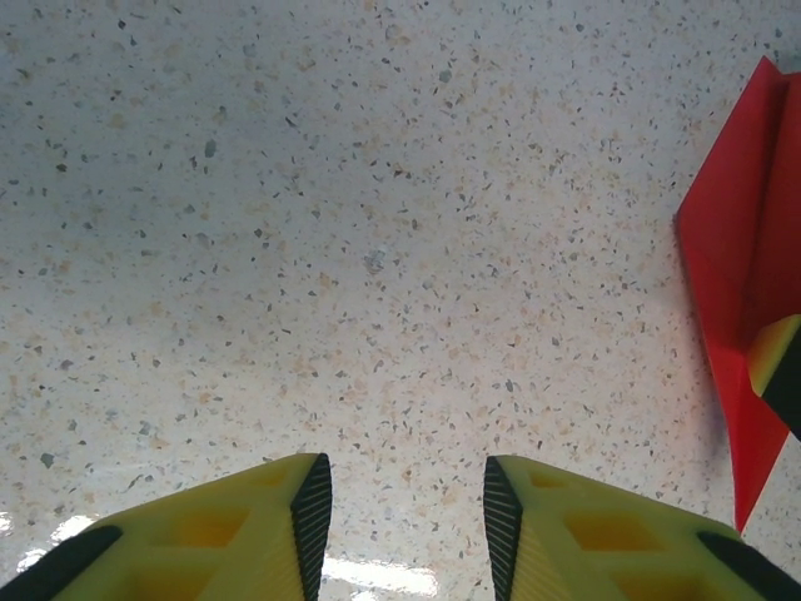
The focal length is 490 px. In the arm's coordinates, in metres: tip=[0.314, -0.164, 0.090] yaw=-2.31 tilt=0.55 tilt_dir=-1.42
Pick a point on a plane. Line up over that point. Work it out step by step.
Plane: at (739, 251)
Where the gripper would land: (325, 386)
Error right in the image ≈ 0.193 m
Error up in the image ≈ 0.049 m
Image right, in the arm's axes = (cos(yaw), sin(yaw)) = (cos(-2.31), sin(-2.31)) = (-0.674, -0.739)
Image up, in the arm's axes = (-sin(yaw), cos(yaw)) = (0.739, -0.674)
Move = error right * image right + error up * image up = 0.193 * (-0.674, -0.739) + 0.049 * (0.739, -0.674) = (-0.094, -0.176) m
Target = tip + move = (0.314, -0.164) + (-0.094, -0.176) = (0.220, -0.340) m
Length of the move = sqrt((-0.094)^2 + (-0.176)^2) = 0.200 m
Lined up already (within 0.02 m)? 0.200 >= 0.02, so no
